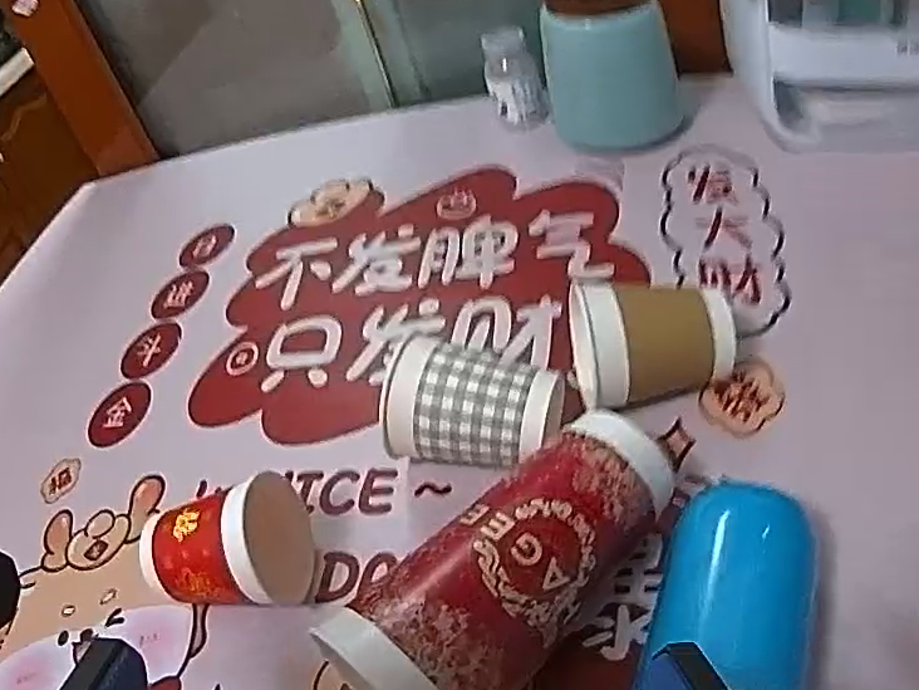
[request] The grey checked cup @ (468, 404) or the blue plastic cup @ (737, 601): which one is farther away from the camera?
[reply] grey checked cup
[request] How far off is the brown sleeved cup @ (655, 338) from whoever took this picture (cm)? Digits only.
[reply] 39.0
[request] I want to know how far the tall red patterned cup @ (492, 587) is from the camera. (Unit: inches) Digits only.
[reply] 12.0
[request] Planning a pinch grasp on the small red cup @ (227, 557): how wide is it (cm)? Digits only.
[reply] 6.2
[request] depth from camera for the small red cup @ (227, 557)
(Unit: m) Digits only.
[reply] 0.378
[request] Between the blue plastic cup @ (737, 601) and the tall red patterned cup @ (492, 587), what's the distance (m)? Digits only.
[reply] 0.101
